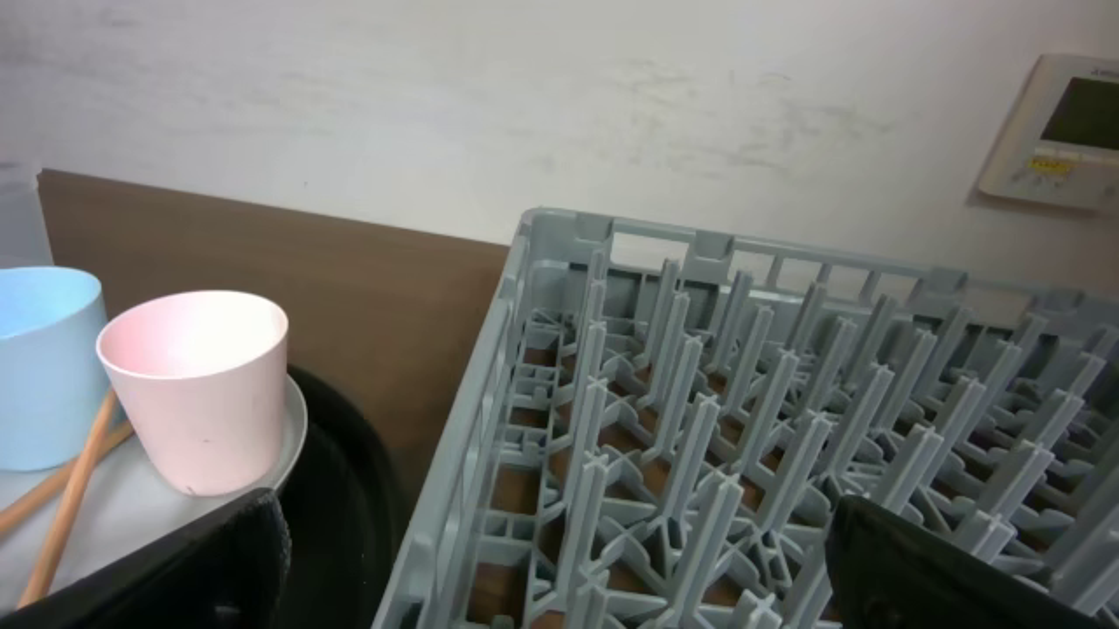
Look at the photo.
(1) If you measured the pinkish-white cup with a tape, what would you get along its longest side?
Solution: 10.3 cm
